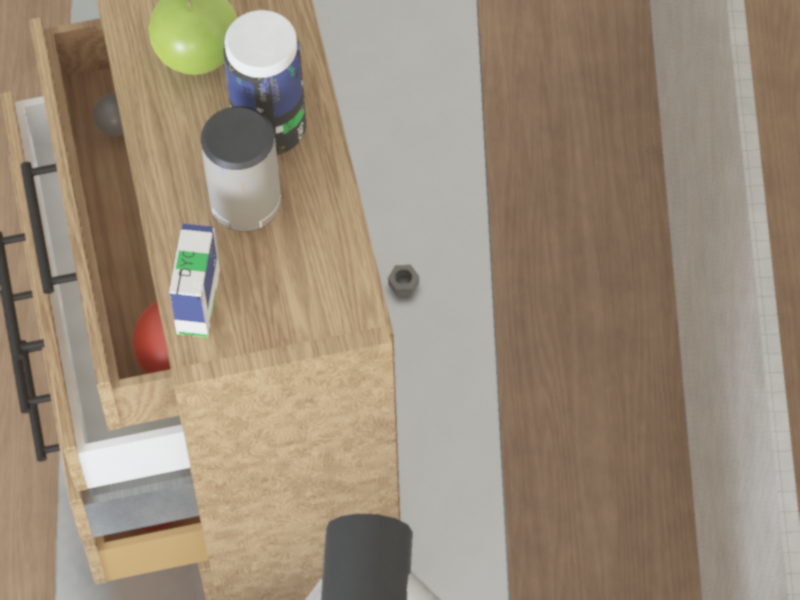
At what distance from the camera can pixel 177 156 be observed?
2.608 meters

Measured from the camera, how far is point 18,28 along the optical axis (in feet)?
13.727

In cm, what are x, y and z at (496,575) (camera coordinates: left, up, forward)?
(-10.7, -30.5, 307.2)

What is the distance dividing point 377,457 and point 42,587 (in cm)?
116.0

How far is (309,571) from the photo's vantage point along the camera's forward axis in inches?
116.14

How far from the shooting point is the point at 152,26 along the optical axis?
2.608 meters

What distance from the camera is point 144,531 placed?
295.0 cm

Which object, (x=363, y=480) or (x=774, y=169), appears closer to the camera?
(x=363, y=480)

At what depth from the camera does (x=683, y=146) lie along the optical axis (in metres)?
3.783

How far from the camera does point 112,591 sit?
3070mm

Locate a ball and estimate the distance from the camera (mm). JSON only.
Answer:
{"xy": [108, 115], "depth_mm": 2721}

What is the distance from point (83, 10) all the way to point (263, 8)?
2.587ft

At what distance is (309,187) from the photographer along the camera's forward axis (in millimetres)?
2590

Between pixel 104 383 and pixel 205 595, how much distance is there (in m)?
0.555

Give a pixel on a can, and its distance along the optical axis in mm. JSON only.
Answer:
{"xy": [241, 168], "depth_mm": 2464}

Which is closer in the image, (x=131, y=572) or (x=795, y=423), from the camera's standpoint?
(x=131, y=572)

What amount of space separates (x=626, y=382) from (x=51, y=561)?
2.745 feet

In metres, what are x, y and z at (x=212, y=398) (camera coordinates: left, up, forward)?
(0.171, -0.090, 2.536)

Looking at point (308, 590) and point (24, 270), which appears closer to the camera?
point (308, 590)
